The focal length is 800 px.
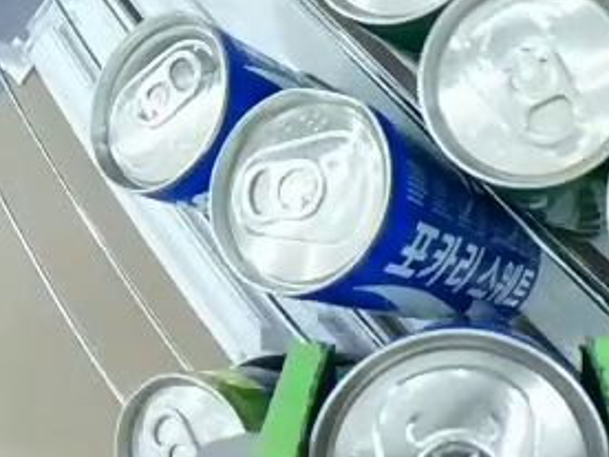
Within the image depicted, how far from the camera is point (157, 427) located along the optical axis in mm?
232

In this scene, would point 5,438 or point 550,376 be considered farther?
point 5,438

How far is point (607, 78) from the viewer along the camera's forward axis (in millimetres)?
161

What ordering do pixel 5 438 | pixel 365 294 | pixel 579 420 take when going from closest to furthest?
pixel 579 420
pixel 365 294
pixel 5 438

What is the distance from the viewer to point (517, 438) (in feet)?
0.384

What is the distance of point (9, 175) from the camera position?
0.455 metres

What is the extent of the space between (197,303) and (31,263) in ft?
0.416

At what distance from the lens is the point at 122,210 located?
0.406 meters

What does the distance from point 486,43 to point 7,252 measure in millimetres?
358

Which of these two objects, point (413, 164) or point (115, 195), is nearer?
point (413, 164)

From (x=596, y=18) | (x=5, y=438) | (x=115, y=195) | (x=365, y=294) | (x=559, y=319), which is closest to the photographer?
(x=596, y=18)

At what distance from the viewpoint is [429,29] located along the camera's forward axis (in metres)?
0.189

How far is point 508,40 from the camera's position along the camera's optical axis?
171mm

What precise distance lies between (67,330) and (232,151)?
0.272 metres

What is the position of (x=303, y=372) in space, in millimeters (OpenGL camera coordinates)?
(-1, -25, -140)

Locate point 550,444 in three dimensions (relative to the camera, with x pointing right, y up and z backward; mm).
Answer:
(37, -34, -117)

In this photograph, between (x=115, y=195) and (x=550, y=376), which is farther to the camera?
(x=115, y=195)

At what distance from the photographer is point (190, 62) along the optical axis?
196 mm

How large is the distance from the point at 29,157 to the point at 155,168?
10.92 inches

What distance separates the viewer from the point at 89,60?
0.420 m

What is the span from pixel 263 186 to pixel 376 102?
16.3 centimetres

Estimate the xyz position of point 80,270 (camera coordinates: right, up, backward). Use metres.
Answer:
(-0.121, -0.024, -0.420)

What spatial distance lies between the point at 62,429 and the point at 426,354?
34.8cm
